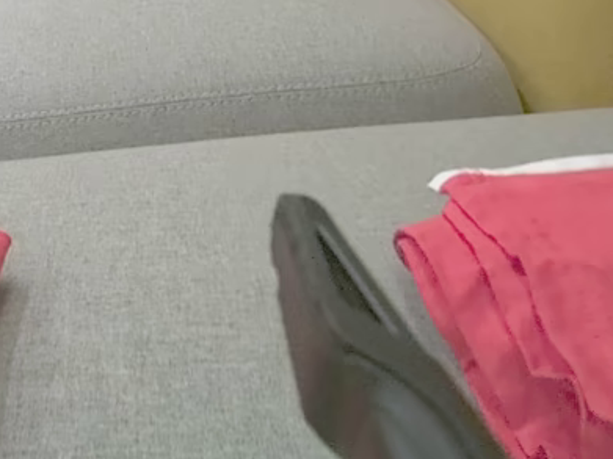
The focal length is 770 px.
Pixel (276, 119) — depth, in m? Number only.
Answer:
0.552
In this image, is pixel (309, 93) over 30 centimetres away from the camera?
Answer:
yes
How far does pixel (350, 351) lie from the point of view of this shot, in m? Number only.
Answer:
0.086
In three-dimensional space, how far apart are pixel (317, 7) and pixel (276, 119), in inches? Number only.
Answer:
5.0
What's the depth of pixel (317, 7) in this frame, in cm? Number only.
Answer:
62.5
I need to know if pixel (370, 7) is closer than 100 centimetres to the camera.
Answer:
yes
